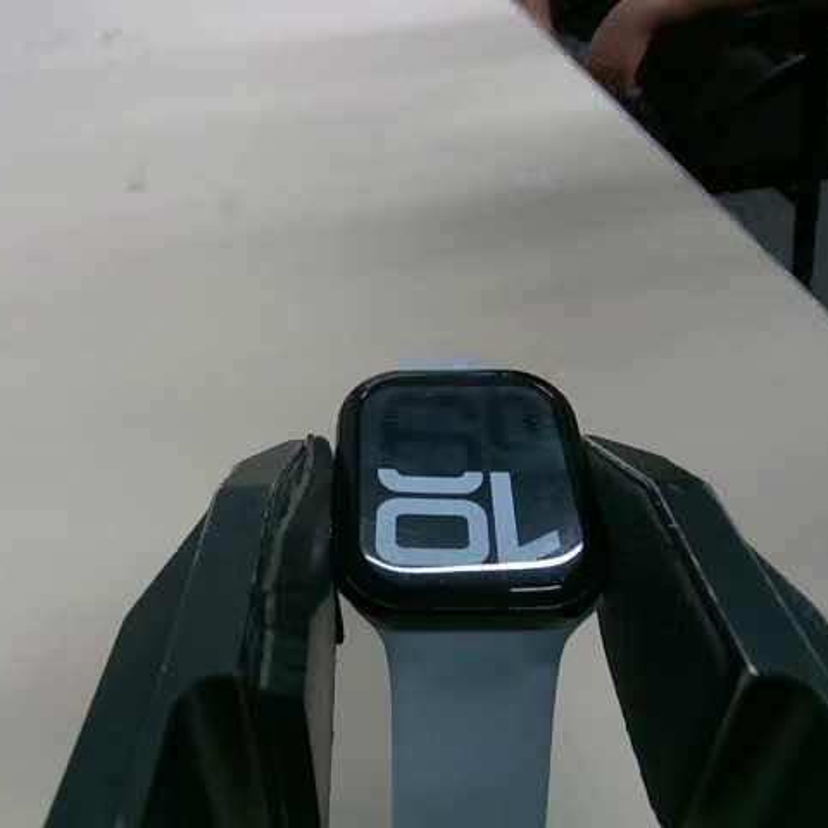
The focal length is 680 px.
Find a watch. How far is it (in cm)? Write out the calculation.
Location: (470, 544)
Edges: (348, 601), (597, 595)
Span in pixels = sqrt((597 - 348)**2 + (601 - 595)**2) = 249 px
Actual span ~ 2.9 cm
Depth = focal length * actual span / span in pixels = 680 * 2.9 / 249 = 7.9 cm
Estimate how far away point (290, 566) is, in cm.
7.2
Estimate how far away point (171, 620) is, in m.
0.06
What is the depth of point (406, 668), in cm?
8.2
